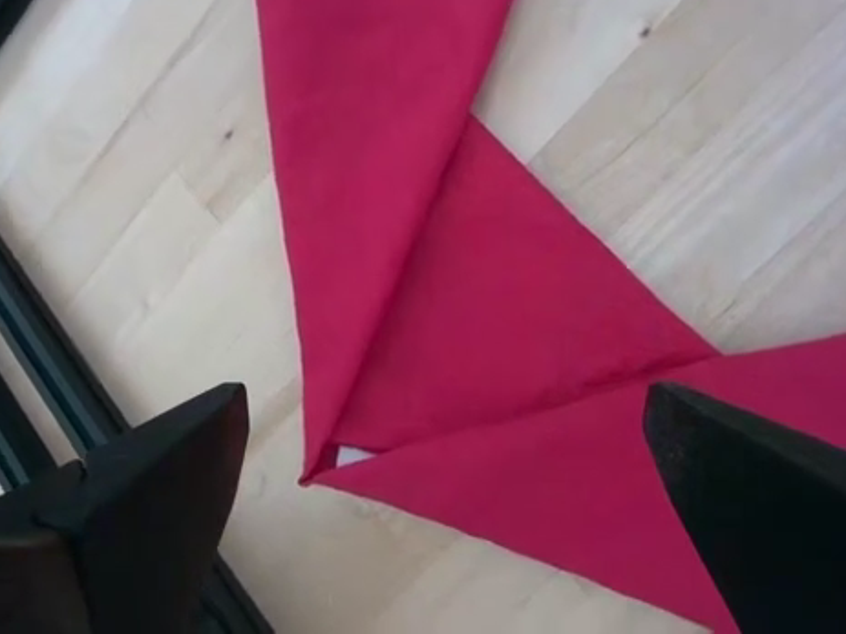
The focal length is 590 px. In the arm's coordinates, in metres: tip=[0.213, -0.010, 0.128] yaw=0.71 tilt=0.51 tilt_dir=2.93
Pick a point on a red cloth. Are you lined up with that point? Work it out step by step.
Red cloth: at (488, 335)
Spot straight below the gripper: (533, 374)
Gap right in the picture ≈ -0.018 m
Gap up in the picture ≈ 0.016 m
Picture right, in the arm's axes = (cos(yaw), sin(yaw)) = (cos(0.71), sin(0.71)) = (0.758, 0.652)
Picture up, in the arm's axes = (-sin(yaw), cos(yaw)) = (-0.652, 0.758)
Move = gap right × picture right + gap up × picture up = -0.018 × (0.758, 0.652) + 0.016 × (-0.652, 0.758) = (-0.024, 0.000) m
Goal = tip + move = (0.213, -0.010) + (-0.024, 0.000) = (0.189, -0.010) m
Length of the move = √((-0.024)² + 0.000²) = 0.024 m
Lined up (within 0.02 m)? 0.024 ≥ 0.02, so no
